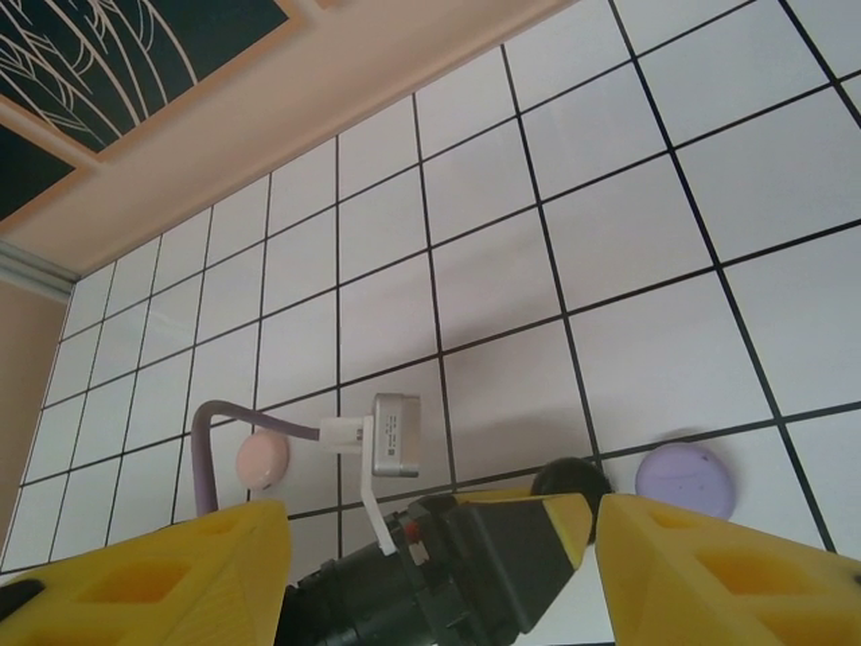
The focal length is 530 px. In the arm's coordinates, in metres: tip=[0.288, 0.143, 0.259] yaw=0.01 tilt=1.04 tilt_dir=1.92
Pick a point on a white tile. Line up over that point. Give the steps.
White tile: at (479, 182)
Going straight down, the gripper lands at: (675, 575)
Error right in the picture ≈ -0.090 m
Error up in the picture ≈ 0.311 m
Picture right, in the arm's axes = (cos(yaw), sin(yaw)) = (cos(0.01), sin(0.01)) = (1.000, 0.010)
Picture up, in the arm's axes = (-sin(yaw), cos(yaw)) = (-0.010, 1.000)
Move = error right × picture right + error up × picture up = -0.090 × (1.000, 0.010) + 0.311 × (-0.010, 1.000) = (-0.093, 0.310) m
Goal = tip + move = (0.288, 0.143) + (-0.093, 0.310) = (0.195, 0.453) m
Distance to move = √((-0.093)² + 0.310²) = 0.324 m
Already lined up (within 0.02 m)? 0.324 ≥ 0.02, so no
